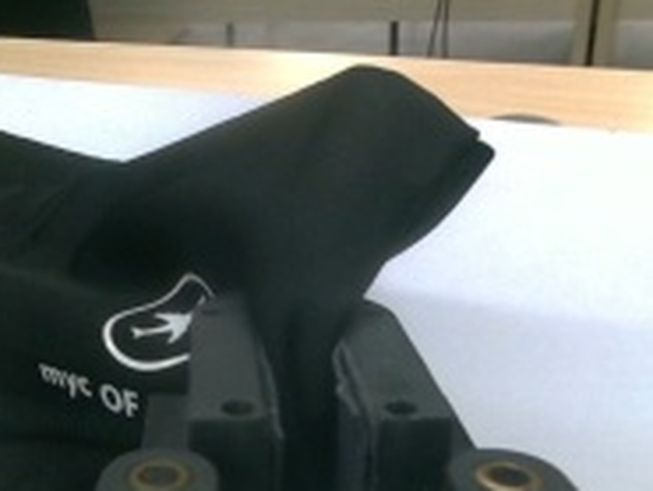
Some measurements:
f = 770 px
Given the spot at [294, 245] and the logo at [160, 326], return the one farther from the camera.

The logo at [160, 326].

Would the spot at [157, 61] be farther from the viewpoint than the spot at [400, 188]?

Yes.

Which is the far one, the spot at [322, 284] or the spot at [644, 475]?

The spot at [644, 475].

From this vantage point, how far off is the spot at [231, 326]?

Approximately 10.4 centimeters.

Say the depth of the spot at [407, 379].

Approximately 8.6 centimeters.

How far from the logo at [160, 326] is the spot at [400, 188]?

Approximately 6.4 centimeters.

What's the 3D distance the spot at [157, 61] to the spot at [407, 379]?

Approximately 50.5 centimeters.

